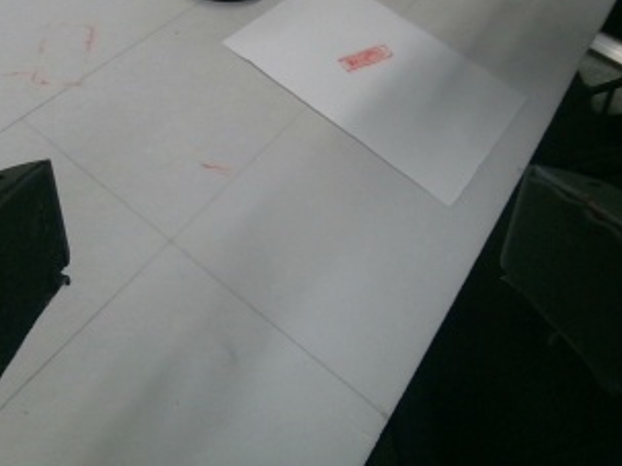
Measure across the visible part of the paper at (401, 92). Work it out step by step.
Actual size ≈ 14.7 cm
Edge pixels: (277, 6), (488, 152)
Size in the image = sqrt((488 - 277)^2 + (152 - 6)^2) = 257 px
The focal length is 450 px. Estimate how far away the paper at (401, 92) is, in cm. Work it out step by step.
Distance = focal length * actual size / size in the image = 450 * 14.7 / 257 = 25.7 cm
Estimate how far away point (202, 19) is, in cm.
25.1
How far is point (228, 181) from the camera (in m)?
0.202
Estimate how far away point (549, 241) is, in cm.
6.8
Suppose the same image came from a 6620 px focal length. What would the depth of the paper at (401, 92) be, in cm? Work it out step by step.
Distance = focal length * actual size / size in the image = 6620 * 14.7 / 257 = 378.7 cm
